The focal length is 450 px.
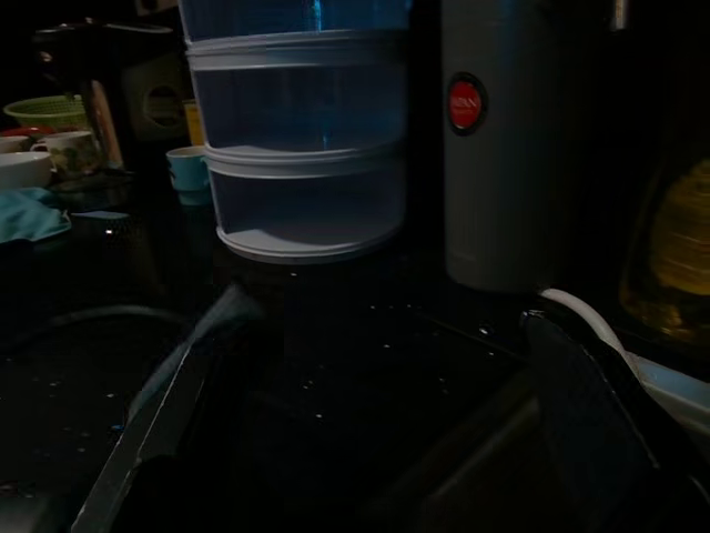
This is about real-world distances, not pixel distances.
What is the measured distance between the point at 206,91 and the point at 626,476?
47.3cm

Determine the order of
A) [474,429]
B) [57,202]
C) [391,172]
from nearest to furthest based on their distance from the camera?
[474,429] < [391,172] < [57,202]

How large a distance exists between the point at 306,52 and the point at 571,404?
0.377m

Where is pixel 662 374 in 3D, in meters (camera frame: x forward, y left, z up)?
(0.295, -0.204, -0.078)

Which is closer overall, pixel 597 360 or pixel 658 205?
pixel 597 360

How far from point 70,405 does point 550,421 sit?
0.297m

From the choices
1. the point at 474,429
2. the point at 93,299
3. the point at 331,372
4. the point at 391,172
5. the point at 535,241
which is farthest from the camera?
the point at 391,172

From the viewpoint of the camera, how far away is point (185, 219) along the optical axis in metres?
0.586

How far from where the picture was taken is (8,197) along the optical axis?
24.80 inches

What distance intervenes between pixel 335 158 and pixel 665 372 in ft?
1.001

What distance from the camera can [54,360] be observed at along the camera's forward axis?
32.5 cm

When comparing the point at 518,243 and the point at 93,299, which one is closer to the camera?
the point at 518,243

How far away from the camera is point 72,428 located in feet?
0.862

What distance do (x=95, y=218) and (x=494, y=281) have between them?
0.528 metres

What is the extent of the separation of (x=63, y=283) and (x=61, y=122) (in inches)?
36.09

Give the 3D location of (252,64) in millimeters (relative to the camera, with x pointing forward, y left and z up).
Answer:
(399, 92, 171)

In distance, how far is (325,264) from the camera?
0.448 metres

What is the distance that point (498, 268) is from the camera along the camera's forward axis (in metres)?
0.369

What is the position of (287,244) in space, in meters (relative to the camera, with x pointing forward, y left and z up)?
(0.459, 0.069, 0.013)

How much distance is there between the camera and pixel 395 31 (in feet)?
1.328

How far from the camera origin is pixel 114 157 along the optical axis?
0.690 metres

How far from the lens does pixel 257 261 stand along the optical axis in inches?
18.32

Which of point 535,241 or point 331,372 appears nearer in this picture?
point 331,372
